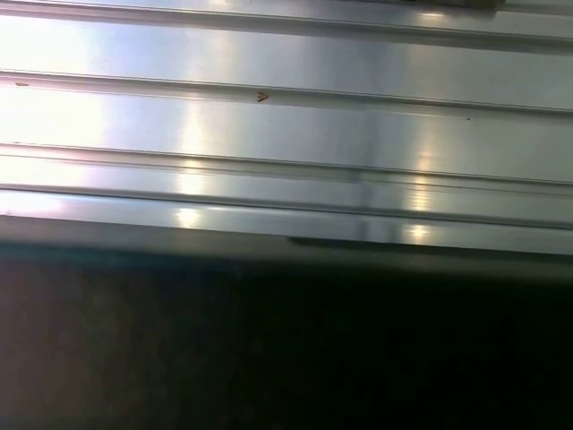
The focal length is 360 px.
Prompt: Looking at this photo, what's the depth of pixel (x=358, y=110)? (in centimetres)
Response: 19.9 cm

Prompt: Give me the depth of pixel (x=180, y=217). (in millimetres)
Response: 202 mm

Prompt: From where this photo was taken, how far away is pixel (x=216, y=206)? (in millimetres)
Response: 202 mm

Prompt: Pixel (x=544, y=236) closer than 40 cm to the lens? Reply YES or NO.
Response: YES

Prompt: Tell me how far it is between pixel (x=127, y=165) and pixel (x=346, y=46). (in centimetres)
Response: 14.0 cm

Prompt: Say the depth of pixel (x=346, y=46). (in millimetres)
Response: 197 mm

